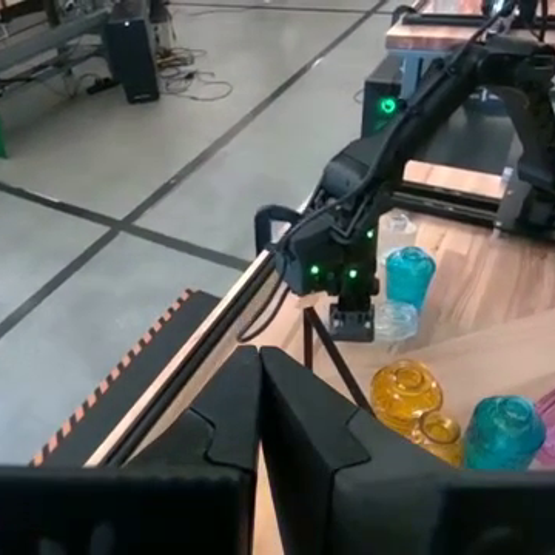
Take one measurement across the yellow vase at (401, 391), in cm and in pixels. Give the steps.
Physical size ≈ 6.2 cm
Edges: (380, 368), (422, 414)
Size in the image = √((422 − 380)² + (414 − 368)²) = 62 px
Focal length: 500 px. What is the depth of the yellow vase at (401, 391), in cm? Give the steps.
Distance from the camera = focal length × physical size ÷ size in the image = 500 × 6.2 ÷ 62 = 50.0 cm
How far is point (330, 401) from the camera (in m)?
0.077
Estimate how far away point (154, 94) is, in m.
3.769
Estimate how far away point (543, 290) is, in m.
0.770
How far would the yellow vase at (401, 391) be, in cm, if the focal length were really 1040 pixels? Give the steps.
Distance from the camera = focal length × physical size ÷ size in the image = 1040 × 6.2 ÷ 62 = 104.0 cm
